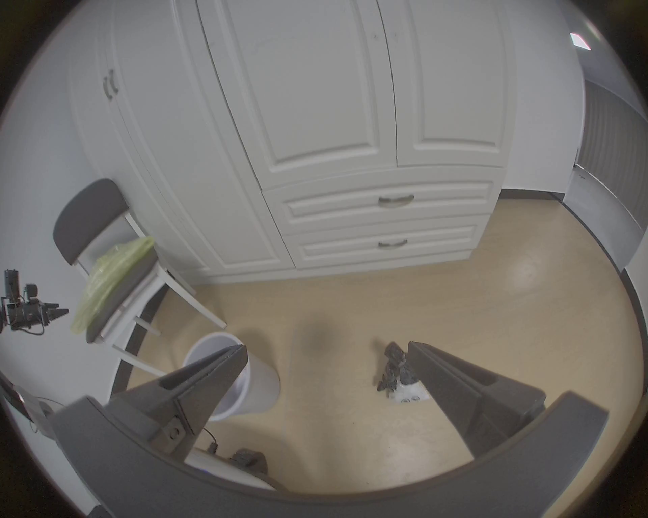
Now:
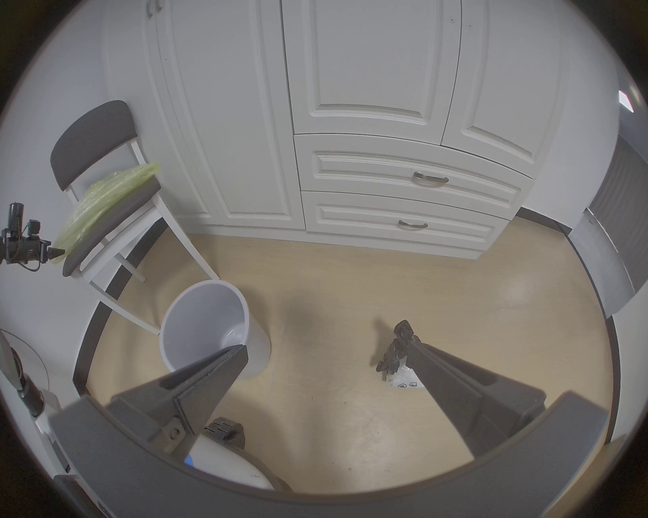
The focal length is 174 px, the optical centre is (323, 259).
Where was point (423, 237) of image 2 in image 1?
[406, 252]
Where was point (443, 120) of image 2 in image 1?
[393, 141]
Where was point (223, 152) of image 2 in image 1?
[207, 214]
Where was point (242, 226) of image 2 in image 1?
[239, 273]
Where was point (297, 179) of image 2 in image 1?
[276, 227]
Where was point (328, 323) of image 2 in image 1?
[328, 352]
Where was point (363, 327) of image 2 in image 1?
[361, 350]
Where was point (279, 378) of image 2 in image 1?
[291, 408]
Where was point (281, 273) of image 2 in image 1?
[280, 311]
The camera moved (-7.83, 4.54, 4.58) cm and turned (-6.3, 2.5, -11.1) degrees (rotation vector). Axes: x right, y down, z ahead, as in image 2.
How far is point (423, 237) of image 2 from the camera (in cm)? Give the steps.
Match in image 1: (406, 252)
Lens distortion: too large to triangulate
Depth ≈ 61.8 cm
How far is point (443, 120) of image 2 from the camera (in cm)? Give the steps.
Match in image 1: (393, 141)
Lens distortion: too large to triangulate
Depth ≈ 30.8 cm
